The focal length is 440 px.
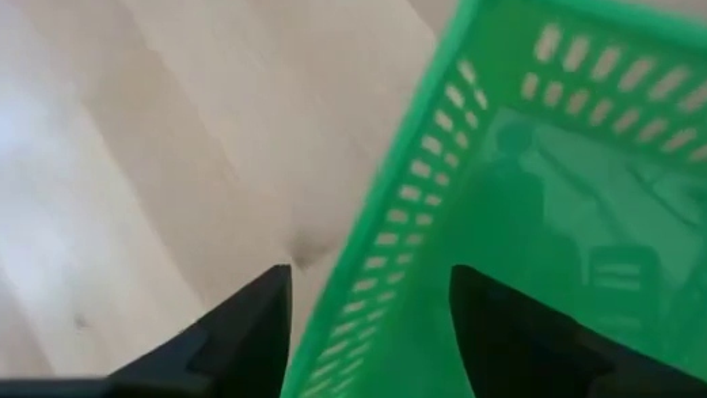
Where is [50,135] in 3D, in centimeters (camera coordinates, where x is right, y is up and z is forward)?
(-15.2, 3.2, 21.3)

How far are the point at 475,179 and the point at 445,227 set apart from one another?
0.063ft

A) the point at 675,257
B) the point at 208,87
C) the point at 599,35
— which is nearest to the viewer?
the point at 599,35

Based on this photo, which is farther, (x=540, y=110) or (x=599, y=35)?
(x=540, y=110)

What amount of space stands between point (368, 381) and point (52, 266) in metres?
0.167

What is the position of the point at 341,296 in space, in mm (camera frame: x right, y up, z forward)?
(-3, -25, 111)

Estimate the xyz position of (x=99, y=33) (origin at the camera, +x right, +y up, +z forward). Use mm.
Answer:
(-121, 79, 204)

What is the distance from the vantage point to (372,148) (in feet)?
0.538

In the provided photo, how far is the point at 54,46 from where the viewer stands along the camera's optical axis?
0.698 ft

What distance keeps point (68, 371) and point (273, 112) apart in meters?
0.164

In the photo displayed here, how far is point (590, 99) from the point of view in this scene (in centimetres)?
12.6

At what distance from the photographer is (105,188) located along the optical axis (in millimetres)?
202

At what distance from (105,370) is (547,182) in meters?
0.207

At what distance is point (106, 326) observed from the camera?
20.0cm

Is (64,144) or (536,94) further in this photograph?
(64,144)

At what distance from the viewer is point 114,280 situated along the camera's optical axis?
0.653 feet

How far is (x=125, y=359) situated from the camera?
19.6 cm

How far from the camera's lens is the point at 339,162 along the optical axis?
0.168 meters

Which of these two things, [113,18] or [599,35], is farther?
[113,18]

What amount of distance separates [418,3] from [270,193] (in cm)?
9.0

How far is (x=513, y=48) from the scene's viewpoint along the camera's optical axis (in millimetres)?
117

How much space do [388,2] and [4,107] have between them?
207mm

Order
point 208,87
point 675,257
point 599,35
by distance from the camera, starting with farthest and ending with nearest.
1. point 208,87
2. point 675,257
3. point 599,35
